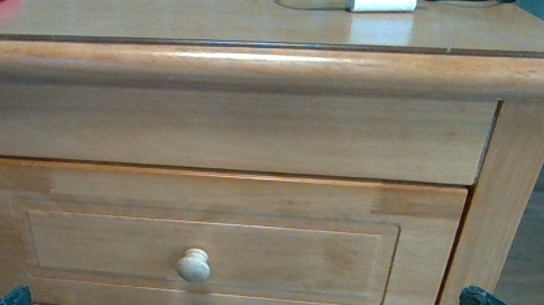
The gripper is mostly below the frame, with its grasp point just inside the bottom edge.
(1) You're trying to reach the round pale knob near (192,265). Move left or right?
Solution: left
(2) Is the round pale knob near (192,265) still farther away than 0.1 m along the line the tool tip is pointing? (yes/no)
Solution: yes
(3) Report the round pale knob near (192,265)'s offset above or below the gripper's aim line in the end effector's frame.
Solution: 0.175 m down
